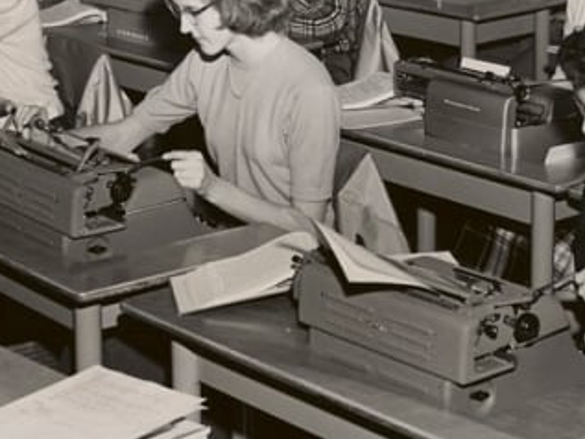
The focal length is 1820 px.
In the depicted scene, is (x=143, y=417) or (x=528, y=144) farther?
(x=528, y=144)

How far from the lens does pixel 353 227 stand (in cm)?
369

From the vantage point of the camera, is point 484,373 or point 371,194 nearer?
point 484,373

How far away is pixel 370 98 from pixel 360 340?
1.98 m

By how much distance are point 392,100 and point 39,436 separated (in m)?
2.32

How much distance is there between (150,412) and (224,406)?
125 cm

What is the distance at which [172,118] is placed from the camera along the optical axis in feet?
14.1

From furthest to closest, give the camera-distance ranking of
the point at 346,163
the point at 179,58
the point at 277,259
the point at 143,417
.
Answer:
the point at 179,58 > the point at 346,163 > the point at 277,259 > the point at 143,417

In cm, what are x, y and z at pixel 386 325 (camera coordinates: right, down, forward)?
(15, 17, 290)

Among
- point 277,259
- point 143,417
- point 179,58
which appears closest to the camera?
point 143,417

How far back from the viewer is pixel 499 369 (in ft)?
9.37

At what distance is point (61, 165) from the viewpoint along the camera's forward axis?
12.0 feet

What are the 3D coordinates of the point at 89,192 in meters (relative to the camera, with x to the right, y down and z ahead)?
(-0.40, -0.05, 3.60)

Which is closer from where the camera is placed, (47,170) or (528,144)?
(47,170)

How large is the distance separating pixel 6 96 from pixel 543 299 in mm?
2469

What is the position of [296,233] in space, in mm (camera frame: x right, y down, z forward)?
(7, 26, 3484)

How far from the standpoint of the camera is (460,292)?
2843 millimetres

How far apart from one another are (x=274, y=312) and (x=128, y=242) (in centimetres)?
50

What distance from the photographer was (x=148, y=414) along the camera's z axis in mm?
2795

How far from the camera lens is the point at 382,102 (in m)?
4.87

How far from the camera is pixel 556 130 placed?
4.35 m

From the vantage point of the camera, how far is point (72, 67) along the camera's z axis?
5.53m

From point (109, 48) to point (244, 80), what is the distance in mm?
1696
